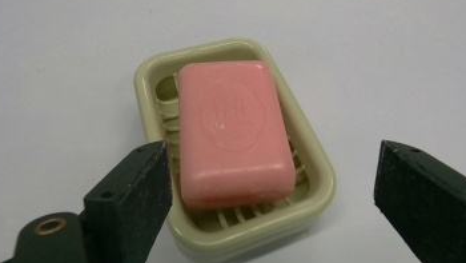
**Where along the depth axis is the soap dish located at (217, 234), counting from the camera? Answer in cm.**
12.6 cm.

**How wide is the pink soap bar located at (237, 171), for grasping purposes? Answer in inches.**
Around 2.0 in across.

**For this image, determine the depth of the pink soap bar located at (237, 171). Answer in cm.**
It's 12.5 cm away.

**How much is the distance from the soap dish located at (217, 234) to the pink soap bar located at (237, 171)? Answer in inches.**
Around 1.1 in, point to point.

